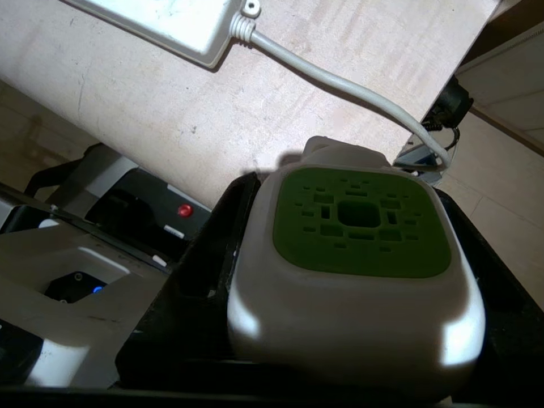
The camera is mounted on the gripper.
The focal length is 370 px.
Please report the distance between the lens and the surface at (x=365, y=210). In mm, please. Close to 83 millimetres.
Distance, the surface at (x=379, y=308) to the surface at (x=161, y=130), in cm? Around 19.5 centimetres, point to point.
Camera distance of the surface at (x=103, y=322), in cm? It's 30.9 centimetres away.
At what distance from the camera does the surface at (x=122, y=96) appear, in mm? 225 millimetres from the camera.
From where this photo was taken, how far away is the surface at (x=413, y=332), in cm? The camera is 6.2 centimetres from the surface at (x=413, y=332).
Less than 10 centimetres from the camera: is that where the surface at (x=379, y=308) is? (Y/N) Y
